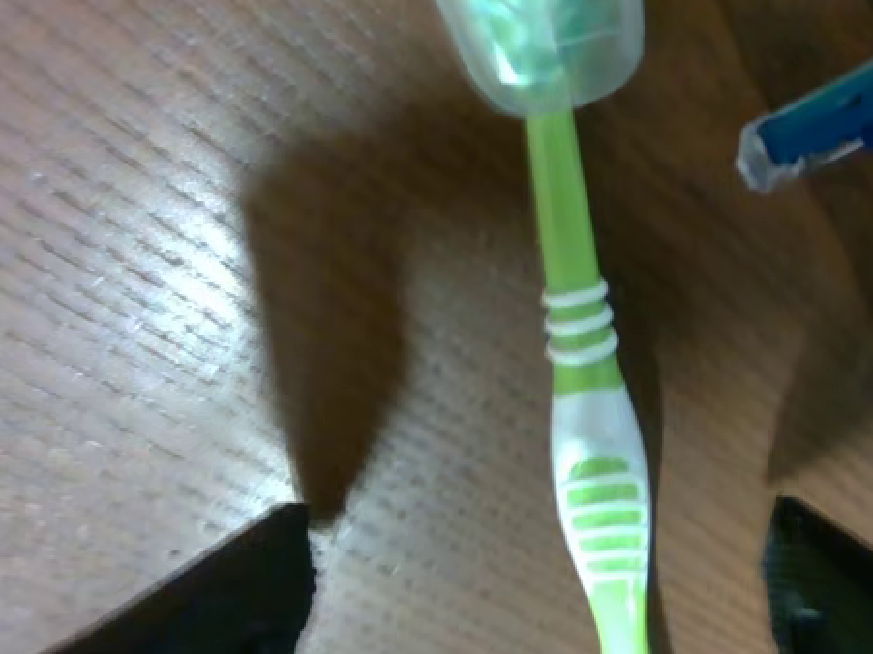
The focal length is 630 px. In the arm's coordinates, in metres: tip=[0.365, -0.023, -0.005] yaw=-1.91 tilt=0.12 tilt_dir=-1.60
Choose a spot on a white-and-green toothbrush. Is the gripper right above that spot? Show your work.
White-and-green toothbrush: at (544, 16)
Spot straight below the gripper: (515, 497)
Error right in the image: about 0.003 m
Error up in the image: about 0.071 m
Image right, in the arm's axes = (cos(yaw), sin(yaw)) = (cos(-1.91), sin(-1.91)) = (-0.333, -0.943)
Image up, in the arm's axes = (-sin(yaw), cos(yaw)) = (0.943, -0.333)
Move = error right * image right + error up * image up = 0.003 * (-0.333, -0.943) + 0.071 * (0.943, -0.333) = (0.066, -0.026) m
Target = tip + move = (0.365, -0.023) + (0.066, -0.026) = (0.431, -0.049) m
Distance to move = sqrt(0.066^2 + (-0.026)^2) = 0.071 m
Lined up (within 0.02 m)? 0.071 >= 0.02, so no
